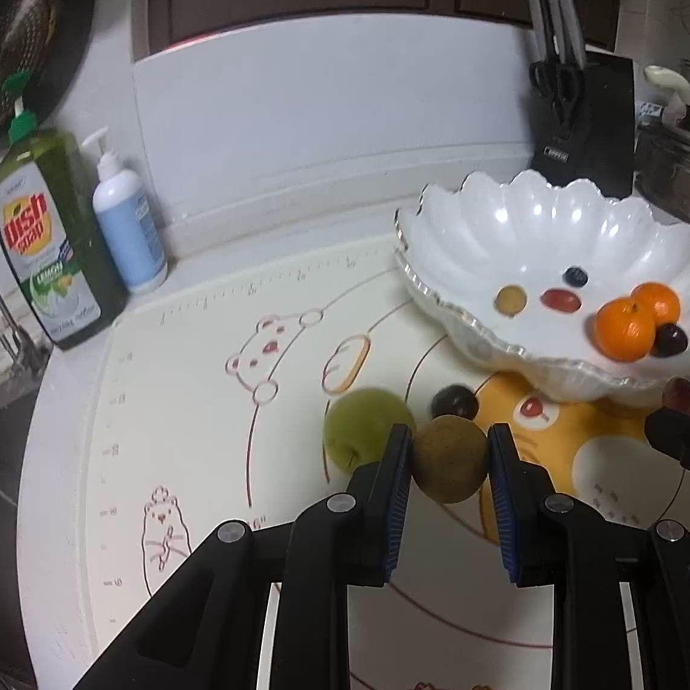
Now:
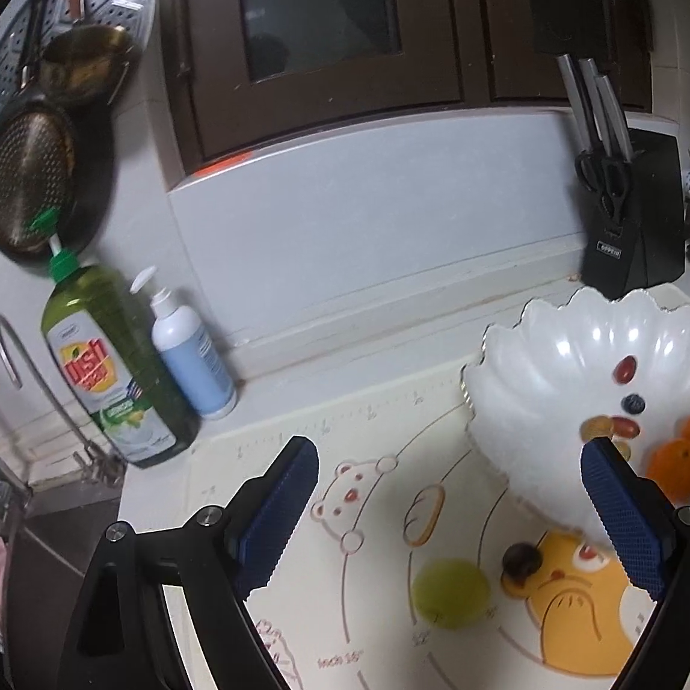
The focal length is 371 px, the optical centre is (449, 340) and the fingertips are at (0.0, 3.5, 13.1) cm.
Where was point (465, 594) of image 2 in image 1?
[387, 424]
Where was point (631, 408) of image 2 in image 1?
[573, 279]
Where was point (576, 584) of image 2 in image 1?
[517, 442]
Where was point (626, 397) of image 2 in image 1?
[568, 269]
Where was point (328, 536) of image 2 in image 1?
[241, 389]
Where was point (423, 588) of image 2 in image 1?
[338, 421]
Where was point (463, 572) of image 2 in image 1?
[385, 402]
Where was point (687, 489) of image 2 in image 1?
[635, 352]
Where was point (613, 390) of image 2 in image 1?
[554, 262]
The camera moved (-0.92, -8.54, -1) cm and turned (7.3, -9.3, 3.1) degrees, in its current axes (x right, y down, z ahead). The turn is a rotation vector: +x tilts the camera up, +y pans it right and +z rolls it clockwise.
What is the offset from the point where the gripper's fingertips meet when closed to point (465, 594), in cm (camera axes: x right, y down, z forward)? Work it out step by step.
Match in image 1: (387, 424)
Lens distortion: too large to triangulate
Depth by eye ≈ 17.9 cm
Right of the camera ≈ 1.0 cm
Down from the camera ≈ 14.8 cm
Offset = (right, down, depth) - fingertips = (1.0, 14.8, 17.9) - (0.0, 3.5, 13.1) = (1.0, 11.3, 4.8) cm
Between the fingers? no
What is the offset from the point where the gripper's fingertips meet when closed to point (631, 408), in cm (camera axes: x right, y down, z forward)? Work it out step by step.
Match in image 1: (573, 279)
Lens distortion: too large to triangulate
Depth by eye ≈ 30.4 cm
Right of the camera ≈ 16.6 cm
Down from the camera ≈ 6.2 cm
Offset = (right, down, depth) - fingertips = (16.6, 6.2, 30.4) - (0.0, 3.5, 13.1) = (16.6, 2.7, 17.3) cm
Between the fingers? no
